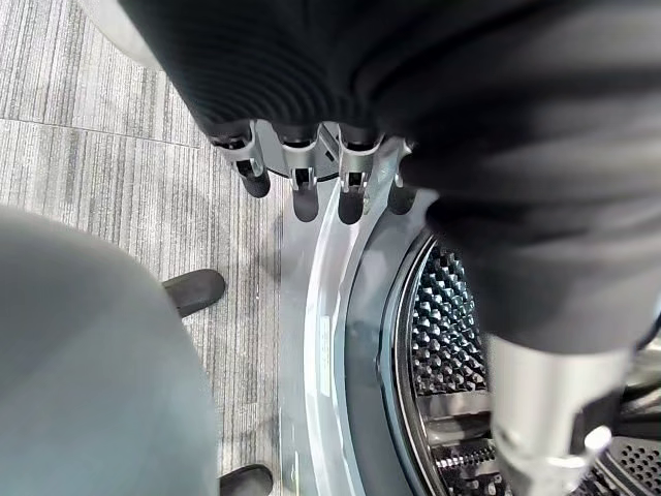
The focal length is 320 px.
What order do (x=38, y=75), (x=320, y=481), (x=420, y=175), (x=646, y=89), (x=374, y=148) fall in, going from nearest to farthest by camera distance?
(x=646, y=89)
(x=420, y=175)
(x=374, y=148)
(x=320, y=481)
(x=38, y=75)

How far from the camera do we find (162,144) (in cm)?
56.1

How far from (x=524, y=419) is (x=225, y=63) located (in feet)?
0.332

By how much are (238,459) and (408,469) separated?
370 millimetres

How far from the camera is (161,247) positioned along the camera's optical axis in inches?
21.22

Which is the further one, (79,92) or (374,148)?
(79,92)

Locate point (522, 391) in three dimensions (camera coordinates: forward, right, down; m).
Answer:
(0.070, 0.040, 0.027)

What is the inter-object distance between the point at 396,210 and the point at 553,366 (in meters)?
0.111

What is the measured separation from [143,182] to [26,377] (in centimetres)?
48.5

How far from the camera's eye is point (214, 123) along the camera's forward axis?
0.093m

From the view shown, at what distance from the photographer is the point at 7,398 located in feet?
0.422

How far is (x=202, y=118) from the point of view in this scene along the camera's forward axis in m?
0.091

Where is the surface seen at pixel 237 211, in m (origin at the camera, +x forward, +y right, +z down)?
(0.592, -0.185, -0.101)

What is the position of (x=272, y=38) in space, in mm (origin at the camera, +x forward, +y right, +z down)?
(57, -12, -40)

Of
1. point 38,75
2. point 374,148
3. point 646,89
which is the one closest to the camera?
point 646,89

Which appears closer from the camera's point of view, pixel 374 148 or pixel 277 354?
pixel 374 148

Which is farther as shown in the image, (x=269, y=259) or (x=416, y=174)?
(x=269, y=259)

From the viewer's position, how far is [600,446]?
0.073m

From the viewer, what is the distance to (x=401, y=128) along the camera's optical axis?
6.4 cm

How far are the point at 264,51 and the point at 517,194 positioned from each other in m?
0.052

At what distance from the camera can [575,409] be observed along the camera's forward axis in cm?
6.7

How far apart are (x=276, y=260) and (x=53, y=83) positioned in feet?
1.485

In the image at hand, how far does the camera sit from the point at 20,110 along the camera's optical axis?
1.607 ft
